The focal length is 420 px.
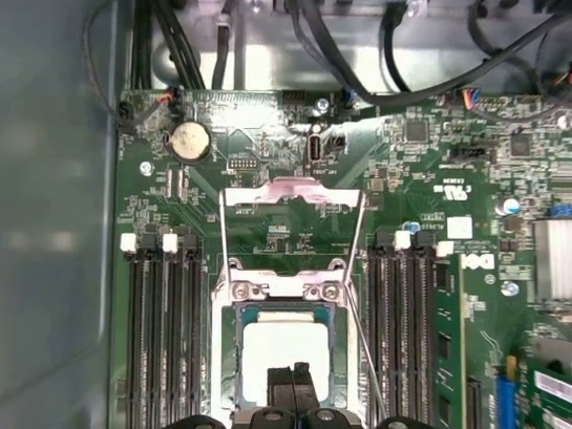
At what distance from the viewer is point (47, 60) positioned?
0.15m

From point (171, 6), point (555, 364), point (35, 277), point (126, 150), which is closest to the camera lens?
point (35, 277)

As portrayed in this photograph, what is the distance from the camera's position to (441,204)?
229 millimetres

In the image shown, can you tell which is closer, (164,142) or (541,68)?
(164,142)

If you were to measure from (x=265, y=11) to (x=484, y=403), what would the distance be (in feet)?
0.82

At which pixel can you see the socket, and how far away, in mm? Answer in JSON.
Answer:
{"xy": [368, 352], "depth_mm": 217}

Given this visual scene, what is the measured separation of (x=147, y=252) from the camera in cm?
20.3

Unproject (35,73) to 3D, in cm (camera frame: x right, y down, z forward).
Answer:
(-9.0, -5.0, 14.4)

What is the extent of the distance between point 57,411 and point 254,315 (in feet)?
0.31

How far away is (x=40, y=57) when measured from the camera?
5.79 inches

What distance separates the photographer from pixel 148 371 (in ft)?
0.68

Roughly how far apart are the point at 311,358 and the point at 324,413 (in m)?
0.10

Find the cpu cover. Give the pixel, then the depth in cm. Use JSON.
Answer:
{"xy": [292, 188], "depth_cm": 22.0}

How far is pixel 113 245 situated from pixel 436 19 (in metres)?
0.23

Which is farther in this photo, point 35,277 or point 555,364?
point 555,364

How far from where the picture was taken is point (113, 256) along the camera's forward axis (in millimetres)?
214

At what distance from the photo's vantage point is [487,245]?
0.23m

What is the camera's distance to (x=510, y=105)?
0.24 metres

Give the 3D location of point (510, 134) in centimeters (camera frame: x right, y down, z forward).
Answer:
(12.4, -4.4, 23.5)
